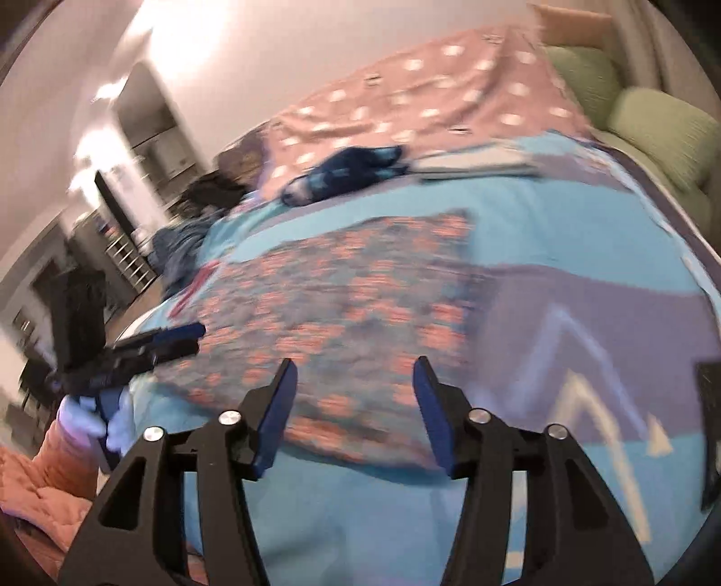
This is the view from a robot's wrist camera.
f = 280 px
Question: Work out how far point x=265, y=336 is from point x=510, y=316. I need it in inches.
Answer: about 8.7 inches

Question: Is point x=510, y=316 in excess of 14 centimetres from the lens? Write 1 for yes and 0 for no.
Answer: 1

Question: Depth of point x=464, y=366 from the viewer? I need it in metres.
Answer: about 0.163 metres

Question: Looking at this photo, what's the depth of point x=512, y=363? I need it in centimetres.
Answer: about 15.1 centimetres

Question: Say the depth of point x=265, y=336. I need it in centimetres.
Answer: about 26.7 centimetres

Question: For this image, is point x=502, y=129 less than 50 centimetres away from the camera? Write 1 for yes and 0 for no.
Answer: 0

